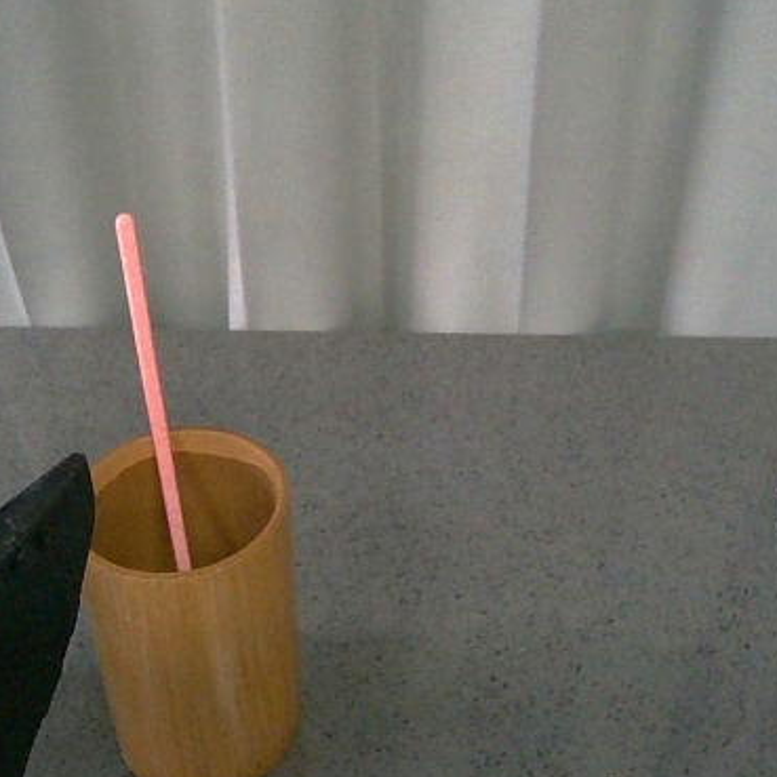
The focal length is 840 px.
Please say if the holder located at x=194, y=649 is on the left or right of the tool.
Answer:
left
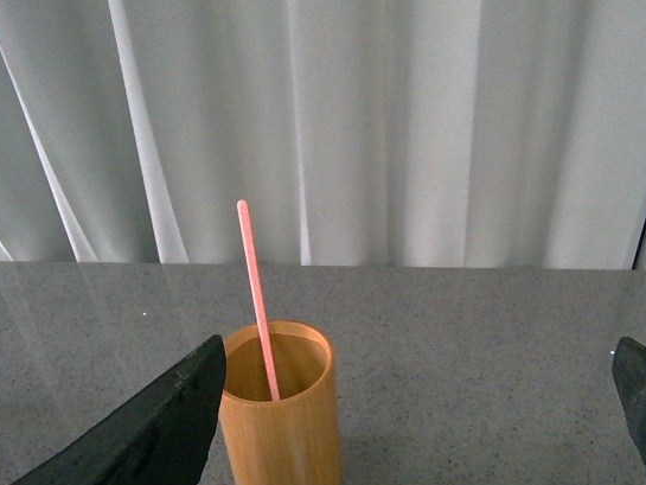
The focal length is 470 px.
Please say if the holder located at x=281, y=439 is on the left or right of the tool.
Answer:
left
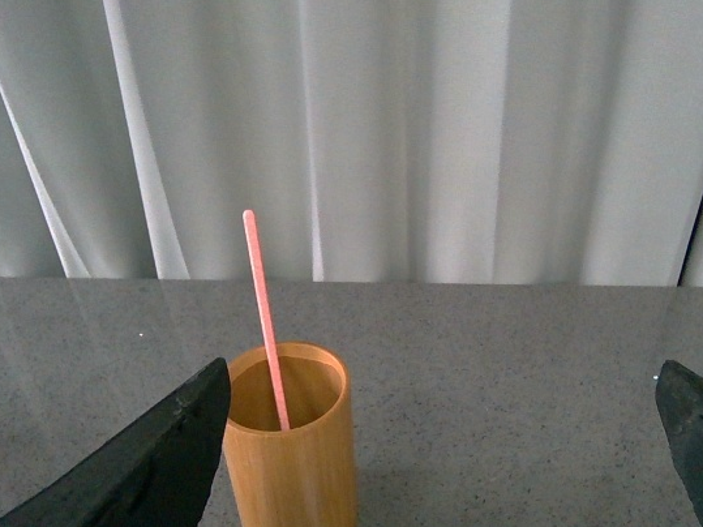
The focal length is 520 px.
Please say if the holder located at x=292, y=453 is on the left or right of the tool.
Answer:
left
